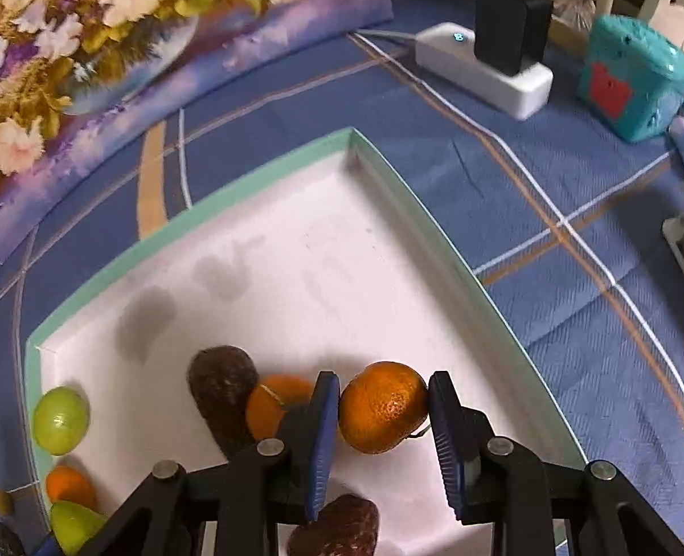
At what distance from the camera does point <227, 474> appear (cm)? 6.5
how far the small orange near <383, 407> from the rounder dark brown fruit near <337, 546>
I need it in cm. 6.1
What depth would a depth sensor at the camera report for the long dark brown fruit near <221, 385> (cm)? 14.1
